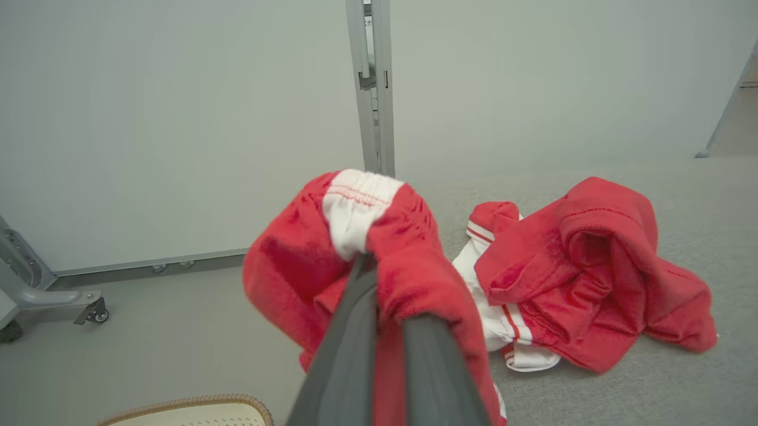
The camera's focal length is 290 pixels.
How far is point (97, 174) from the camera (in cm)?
69.2
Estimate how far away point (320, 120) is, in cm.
68.8
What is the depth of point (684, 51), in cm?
67.6
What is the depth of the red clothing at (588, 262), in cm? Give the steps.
Physical span ≈ 14.1 cm
Edges: (573, 187), (610, 367)
Span in the image = √((610 − 573)² + (367 − 187)²) = 184 px
Distance from the camera = focal length × physical span / span in the image = 290 × 14.1 / 184 = 22.2 cm
